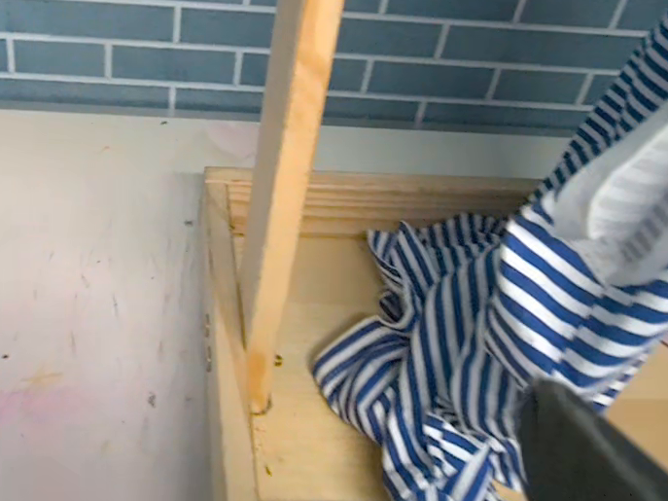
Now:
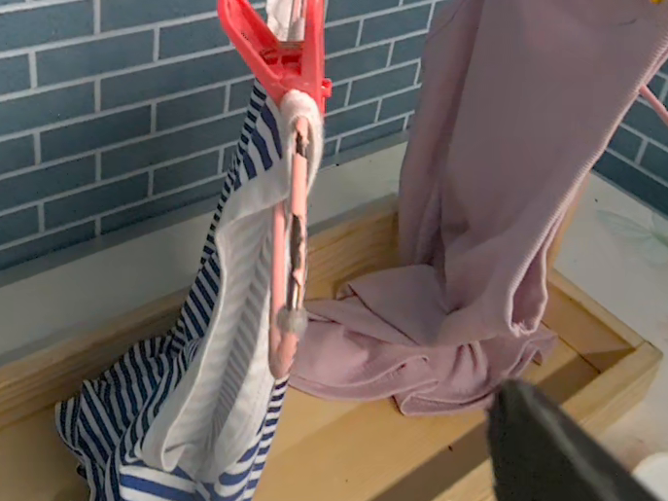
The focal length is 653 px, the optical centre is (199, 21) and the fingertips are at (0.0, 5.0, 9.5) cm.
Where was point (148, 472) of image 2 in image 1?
[546, 250]
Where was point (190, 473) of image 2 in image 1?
[598, 274]
